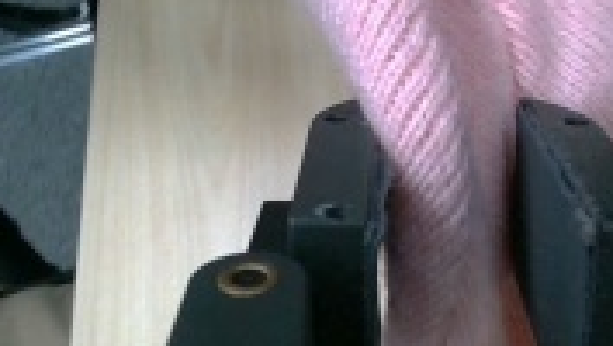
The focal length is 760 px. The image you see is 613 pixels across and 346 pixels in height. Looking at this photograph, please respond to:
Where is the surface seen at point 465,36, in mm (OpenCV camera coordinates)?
(24, -20, 110)

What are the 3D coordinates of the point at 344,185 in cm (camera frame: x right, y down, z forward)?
(0.4, 0.1, 8.4)

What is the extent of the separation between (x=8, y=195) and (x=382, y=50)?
4.113 ft

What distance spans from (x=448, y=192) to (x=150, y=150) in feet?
0.927

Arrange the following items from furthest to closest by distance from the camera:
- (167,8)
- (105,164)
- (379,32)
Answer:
(167,8)
(105,164)
(379,32)

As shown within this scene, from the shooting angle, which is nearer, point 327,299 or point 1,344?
point 327,299

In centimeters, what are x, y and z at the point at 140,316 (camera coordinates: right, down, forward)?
(-6.7, 5.9, 32.5)

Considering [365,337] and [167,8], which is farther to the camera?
[167,8]

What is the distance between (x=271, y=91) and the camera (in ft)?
1.163

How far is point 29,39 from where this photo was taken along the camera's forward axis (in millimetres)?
1334

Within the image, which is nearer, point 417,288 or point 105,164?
point 417,288

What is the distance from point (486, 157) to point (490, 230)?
0.010 meters

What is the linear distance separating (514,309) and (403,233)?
0.027 metres

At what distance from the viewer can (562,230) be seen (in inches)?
3.23

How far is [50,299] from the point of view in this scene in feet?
1.524

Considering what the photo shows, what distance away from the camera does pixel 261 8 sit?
37.8cm

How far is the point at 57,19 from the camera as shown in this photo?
1.328 m

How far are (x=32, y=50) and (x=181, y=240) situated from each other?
1105mm

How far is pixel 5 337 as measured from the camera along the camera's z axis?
45.5cm

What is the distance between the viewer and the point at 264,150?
34.1 centimetres

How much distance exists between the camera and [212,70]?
0.371 m

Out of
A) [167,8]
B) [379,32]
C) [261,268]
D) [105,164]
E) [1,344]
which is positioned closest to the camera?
[261,268]

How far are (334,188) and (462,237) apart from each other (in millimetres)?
23
